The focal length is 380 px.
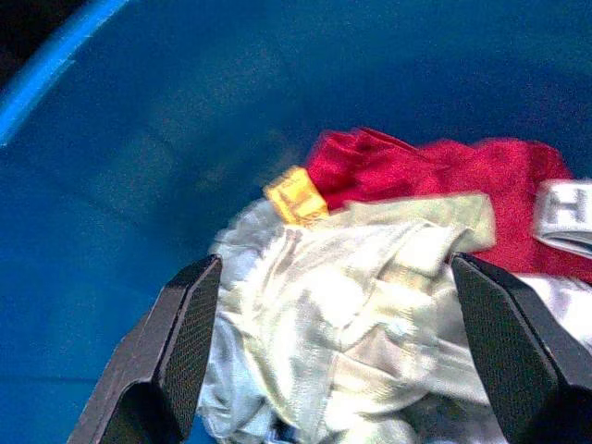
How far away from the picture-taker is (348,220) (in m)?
0.201

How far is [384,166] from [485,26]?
90mm

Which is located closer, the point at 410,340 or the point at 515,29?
the point at 410,340

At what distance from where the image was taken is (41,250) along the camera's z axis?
0.536 ft

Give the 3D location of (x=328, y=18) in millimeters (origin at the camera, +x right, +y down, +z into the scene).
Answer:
(17, -107, 200)

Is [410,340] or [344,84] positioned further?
[344,84]

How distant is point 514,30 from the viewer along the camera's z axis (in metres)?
0.176

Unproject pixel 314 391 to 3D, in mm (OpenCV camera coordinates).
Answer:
(7, 73, 154)

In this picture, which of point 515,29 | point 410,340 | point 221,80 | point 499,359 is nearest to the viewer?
point 499,359

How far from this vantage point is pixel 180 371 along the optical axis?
7.5 cm

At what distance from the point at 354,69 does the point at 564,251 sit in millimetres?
147

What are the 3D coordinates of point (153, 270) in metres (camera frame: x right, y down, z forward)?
(-0.085, 0.032, 0.217)

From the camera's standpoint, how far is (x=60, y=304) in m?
0.169

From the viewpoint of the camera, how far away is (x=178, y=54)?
0.195 m

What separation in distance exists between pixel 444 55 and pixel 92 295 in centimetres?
22.3

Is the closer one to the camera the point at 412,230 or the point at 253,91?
the point at 412,230

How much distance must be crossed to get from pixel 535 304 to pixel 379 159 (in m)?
0.170

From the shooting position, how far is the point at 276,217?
0.830 ft

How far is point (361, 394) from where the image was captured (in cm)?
14.6

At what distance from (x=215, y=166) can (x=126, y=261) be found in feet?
0.262

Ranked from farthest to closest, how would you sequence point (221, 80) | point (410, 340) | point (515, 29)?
point (221, 80)
point (515, 29)
point (410, 340)

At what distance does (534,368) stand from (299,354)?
0.109m

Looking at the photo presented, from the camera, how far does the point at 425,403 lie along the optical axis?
14.8 centimetres
